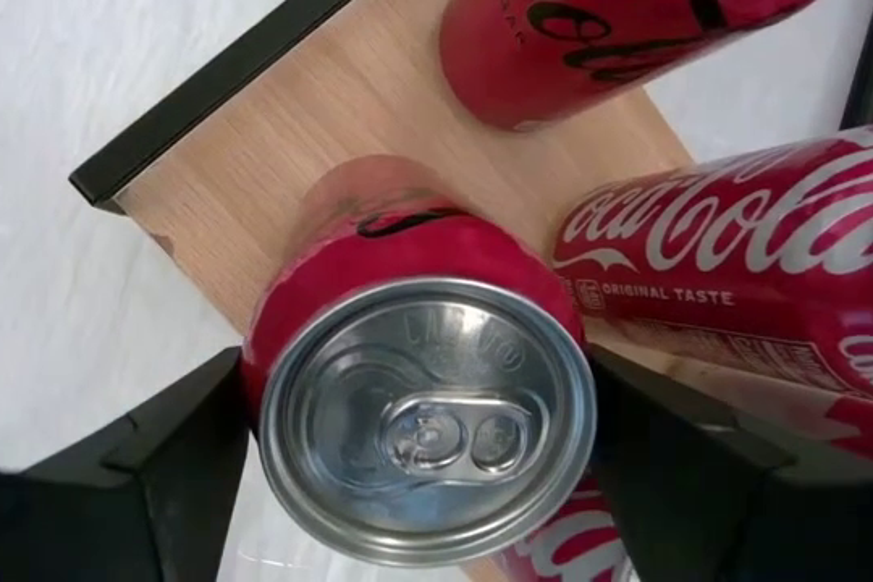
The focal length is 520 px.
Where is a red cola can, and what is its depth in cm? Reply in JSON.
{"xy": [417, 372], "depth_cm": 8.2}
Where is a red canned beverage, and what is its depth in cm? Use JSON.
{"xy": [544, 57], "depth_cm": 15.0}
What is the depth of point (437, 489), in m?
0.087
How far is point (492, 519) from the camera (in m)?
0.088
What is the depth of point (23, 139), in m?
0.316
